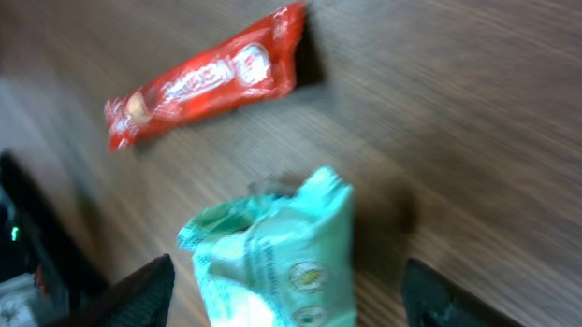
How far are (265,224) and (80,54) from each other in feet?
0.695

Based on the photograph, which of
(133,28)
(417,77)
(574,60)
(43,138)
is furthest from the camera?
(43,138)

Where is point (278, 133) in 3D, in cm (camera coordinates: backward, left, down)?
(-13.2, 0.6, -1.3)

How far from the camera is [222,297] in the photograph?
0.356 feet

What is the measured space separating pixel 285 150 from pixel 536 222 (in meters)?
0.089

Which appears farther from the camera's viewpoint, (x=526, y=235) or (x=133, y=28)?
(x=133, y=28)

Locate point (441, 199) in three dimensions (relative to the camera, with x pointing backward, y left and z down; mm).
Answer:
(-100, -50, 12)

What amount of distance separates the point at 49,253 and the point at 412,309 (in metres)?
0.356

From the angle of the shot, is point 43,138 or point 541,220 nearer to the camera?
point 541,220

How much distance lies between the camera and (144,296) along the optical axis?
0.249 feet

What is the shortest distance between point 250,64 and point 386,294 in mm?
105

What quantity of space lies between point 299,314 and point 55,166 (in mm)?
312

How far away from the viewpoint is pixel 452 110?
9.2 centimetres

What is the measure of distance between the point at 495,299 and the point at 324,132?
0.263 ft

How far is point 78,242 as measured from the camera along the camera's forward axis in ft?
1.027

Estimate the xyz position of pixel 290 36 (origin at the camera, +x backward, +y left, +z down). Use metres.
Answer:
(-0.108, 0.000, -0.045)

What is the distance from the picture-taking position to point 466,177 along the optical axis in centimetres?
9.4

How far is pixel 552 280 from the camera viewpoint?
0.088 m

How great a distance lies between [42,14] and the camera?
0.237m

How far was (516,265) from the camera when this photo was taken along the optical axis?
92mm

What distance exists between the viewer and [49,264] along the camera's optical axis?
301 mm

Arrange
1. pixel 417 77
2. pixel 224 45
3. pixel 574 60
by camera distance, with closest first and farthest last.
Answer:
pixel 574 60 → pixel 417 77 → pixel 224 45

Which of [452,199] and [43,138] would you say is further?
[43,138]
